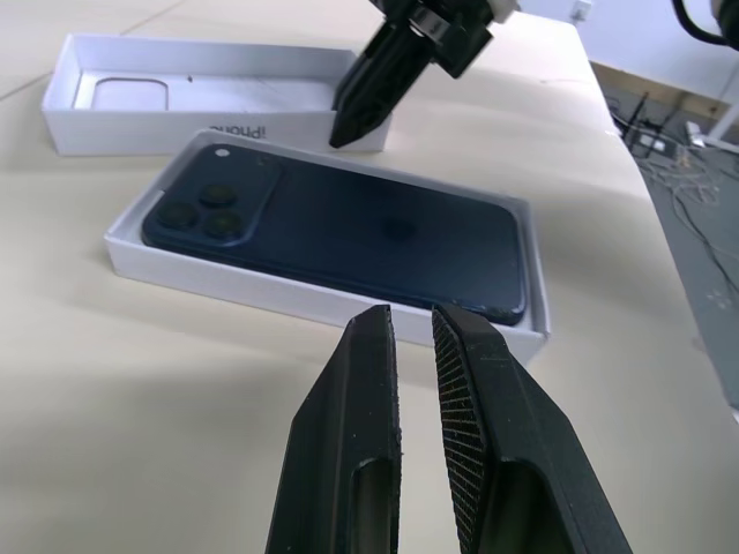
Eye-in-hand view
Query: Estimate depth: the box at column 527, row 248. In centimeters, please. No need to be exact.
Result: 21 centimetres
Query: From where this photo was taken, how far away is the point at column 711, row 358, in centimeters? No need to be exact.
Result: 21 centimetres
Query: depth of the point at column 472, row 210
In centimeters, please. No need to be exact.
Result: 23 centimetres
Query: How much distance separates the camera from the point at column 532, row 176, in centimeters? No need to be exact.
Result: 29 centimetres
